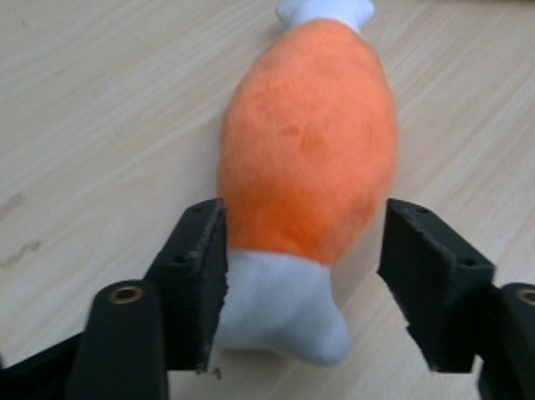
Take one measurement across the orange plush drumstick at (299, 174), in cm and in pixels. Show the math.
Real size ≈ 6.5 cm
Endpoints: (220, 165), (389, 185)
Apparent size = √((389 − 220)² + (185 − 165)²) = 170 px
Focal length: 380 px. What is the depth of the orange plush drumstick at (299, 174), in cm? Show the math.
Depth = focal length × real size ÷ apparent size = 380 × 6.5 ÷ 170 = 14.5 cm
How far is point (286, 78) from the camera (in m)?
0.151
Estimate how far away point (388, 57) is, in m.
0.229
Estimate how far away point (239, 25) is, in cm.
23.8
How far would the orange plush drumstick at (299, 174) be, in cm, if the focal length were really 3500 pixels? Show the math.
Depth = focal length × real size ÷ apparent size = 3500 × 6.5 ÷ 170 = 133.8 cm
